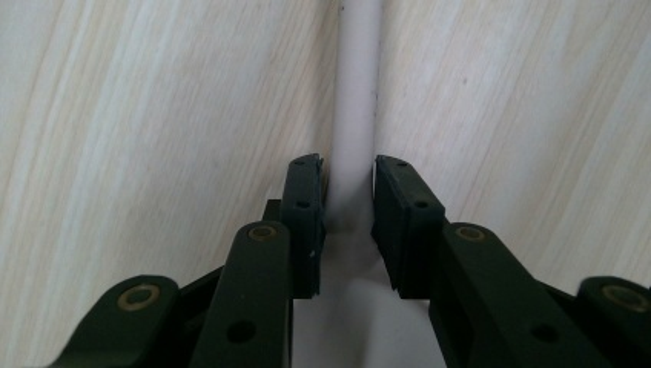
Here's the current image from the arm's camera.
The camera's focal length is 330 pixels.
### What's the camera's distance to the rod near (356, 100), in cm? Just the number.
9.2

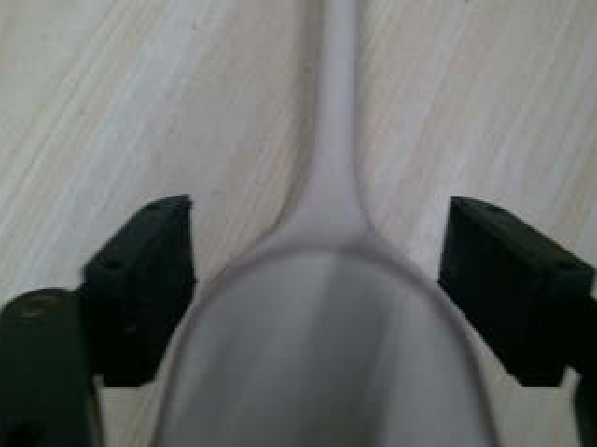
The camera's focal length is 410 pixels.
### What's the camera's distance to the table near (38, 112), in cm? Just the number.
13.7

